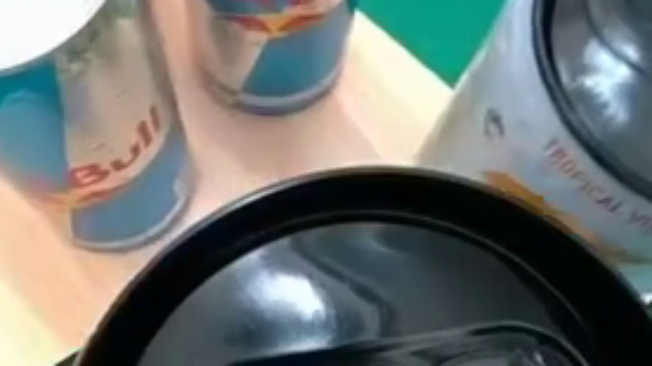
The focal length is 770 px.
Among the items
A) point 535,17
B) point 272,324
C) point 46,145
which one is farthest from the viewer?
point 46,145

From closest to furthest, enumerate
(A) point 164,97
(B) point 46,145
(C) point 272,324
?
(C) point 272,324
(B) point 46,145
(A) point 164,97

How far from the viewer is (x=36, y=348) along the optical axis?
0.776 ft

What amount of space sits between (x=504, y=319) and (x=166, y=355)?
0.03 meters

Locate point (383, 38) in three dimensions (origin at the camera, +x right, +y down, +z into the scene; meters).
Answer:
(0.020, -0.051, 0.285)

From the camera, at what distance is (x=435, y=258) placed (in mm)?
79

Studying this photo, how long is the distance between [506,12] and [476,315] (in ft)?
0.22

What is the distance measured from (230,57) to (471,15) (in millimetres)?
151

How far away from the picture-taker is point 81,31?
0.13m

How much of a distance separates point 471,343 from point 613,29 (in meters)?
0.06

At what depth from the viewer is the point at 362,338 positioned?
75 mm

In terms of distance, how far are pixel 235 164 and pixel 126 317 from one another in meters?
0.19

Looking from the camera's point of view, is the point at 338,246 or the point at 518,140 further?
the point at 518,140

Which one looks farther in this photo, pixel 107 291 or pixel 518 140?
pixel 107 291

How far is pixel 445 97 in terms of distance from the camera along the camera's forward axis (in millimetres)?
281

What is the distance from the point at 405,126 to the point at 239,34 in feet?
0.28

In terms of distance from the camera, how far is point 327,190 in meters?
0.08

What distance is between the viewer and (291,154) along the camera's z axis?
0.27m

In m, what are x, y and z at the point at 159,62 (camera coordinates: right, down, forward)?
(-0.037, -0.026, 0.170)

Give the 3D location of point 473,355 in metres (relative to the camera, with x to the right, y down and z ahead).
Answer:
(0.014, 0.017, 0.075)

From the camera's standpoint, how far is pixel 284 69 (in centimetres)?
22.8

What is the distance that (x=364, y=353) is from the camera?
7.5cm
